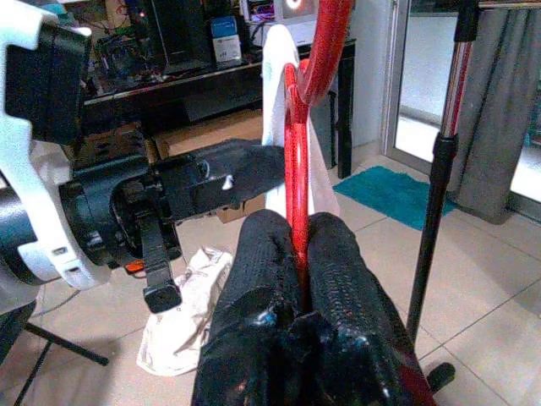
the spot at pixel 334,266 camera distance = 0.070 m
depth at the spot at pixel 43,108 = 0.111 m
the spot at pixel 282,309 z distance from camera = 0.061 m
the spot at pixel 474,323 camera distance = 0.938 m
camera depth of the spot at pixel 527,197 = 1.193 m
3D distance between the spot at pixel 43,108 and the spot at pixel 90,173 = 0.031 m
